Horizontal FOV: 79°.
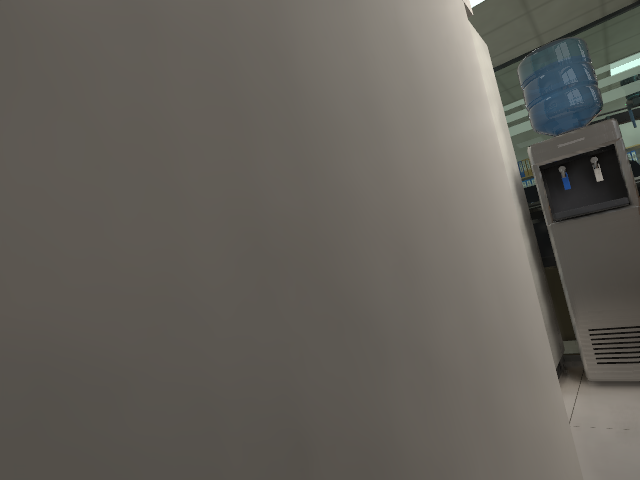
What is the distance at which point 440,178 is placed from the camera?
27.3cm

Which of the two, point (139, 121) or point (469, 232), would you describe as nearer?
point (139, 121)

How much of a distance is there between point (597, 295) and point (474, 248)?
1530 mm

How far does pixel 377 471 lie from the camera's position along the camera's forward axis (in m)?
0.146

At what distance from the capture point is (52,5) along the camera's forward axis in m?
0.090

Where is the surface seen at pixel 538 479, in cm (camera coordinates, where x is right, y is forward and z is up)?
(16.6, 29.7, -18.2)

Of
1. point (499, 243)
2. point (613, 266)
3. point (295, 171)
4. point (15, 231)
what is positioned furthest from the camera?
point (613, 266)

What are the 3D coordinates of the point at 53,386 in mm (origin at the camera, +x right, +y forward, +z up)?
(-51, 75, -28)

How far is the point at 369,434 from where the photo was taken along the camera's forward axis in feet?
0.483

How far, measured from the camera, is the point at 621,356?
1449 mm

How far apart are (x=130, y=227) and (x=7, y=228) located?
0.024m

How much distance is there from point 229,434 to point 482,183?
32.8 centimetres

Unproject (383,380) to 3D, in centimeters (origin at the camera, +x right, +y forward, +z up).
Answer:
(2.6, 16.2, -5.8)

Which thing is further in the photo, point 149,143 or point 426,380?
point 426,380

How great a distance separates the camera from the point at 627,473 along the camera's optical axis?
3.034ft

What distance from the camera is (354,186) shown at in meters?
0.179

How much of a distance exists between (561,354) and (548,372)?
163.5cm

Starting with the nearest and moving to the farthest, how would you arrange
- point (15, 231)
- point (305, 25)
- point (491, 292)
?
point (15, 231), point (305, 25), point (491, 292)

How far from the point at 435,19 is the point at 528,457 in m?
0.373

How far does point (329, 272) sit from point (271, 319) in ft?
0.119

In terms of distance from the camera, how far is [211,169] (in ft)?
0.381

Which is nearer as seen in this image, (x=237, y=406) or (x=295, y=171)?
(x=237, y=406)

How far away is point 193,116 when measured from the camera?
0.115 metres
